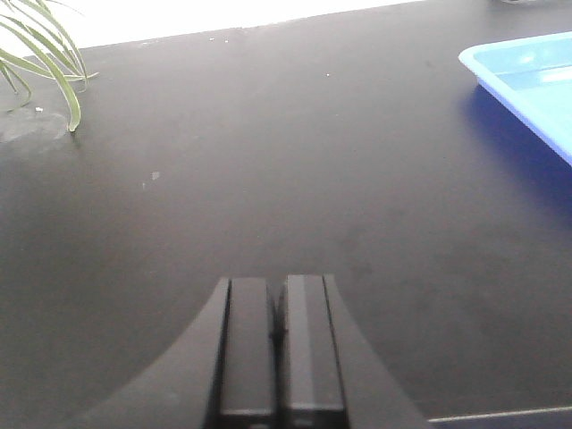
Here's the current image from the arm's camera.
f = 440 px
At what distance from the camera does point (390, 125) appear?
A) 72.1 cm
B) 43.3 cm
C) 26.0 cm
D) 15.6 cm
B)
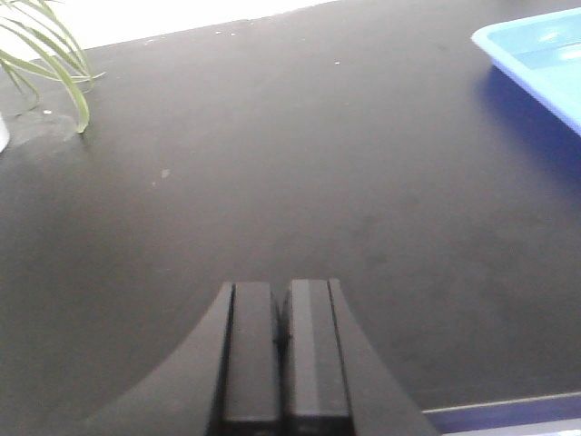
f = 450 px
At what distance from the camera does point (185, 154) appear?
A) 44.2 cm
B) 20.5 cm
A)
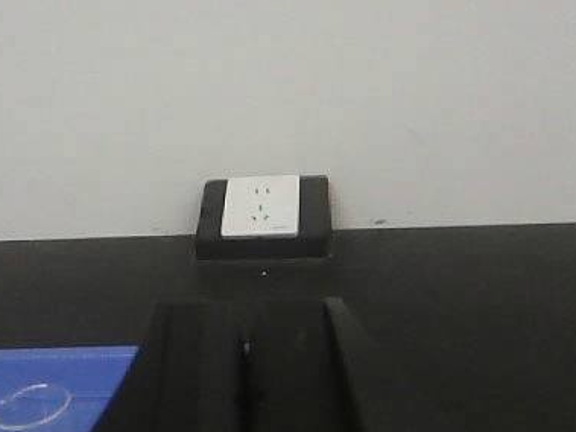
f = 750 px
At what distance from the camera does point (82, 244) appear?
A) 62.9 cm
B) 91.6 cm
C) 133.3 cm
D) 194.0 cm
B)
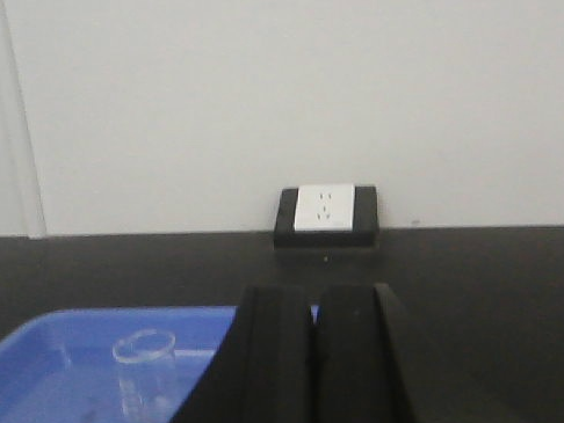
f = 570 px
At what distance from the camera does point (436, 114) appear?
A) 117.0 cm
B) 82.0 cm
B)
